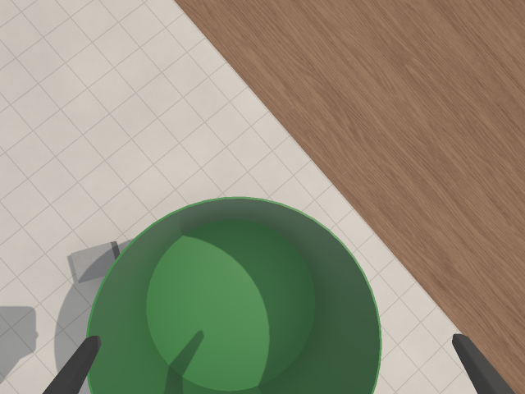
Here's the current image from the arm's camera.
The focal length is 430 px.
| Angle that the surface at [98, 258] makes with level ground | 0° |
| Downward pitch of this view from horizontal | 83° |
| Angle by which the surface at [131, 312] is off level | 83° |
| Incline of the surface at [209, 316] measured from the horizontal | 0° |
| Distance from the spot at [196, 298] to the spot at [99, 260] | 0.07 metres |
